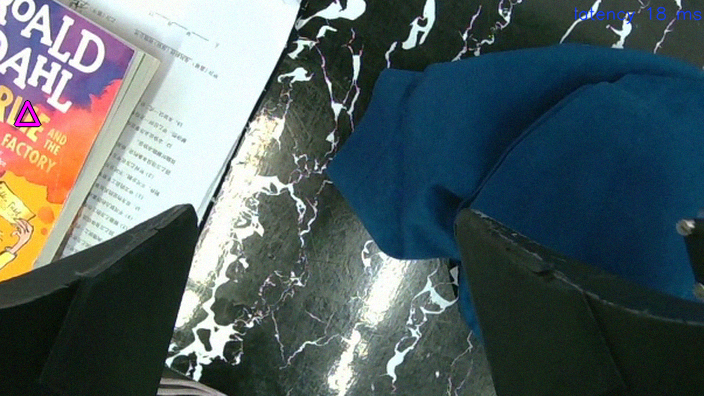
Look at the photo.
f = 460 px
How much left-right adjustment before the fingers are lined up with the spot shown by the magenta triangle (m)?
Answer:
left by 0.188 metres
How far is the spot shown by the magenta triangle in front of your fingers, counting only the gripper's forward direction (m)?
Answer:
0.122 metres
